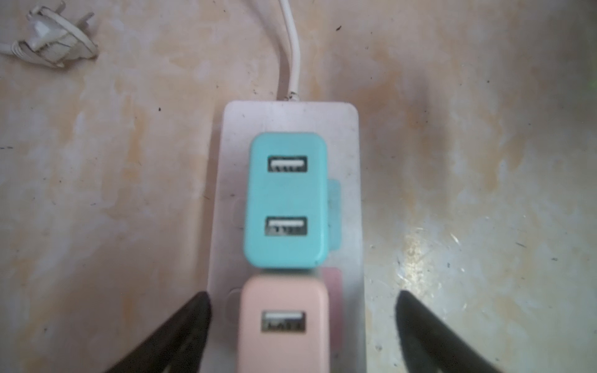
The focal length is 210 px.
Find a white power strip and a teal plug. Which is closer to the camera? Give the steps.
White power strip: pixel (330, 119), depth ≈ 11.8 cm
Teal plug: pixel (287, 224), depth ≈ 6.4 cm
Depths: 6.4 < 11.8
Answer: teal plug
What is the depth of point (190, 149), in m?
0.15
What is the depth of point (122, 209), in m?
0.14
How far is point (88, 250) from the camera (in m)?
0.13
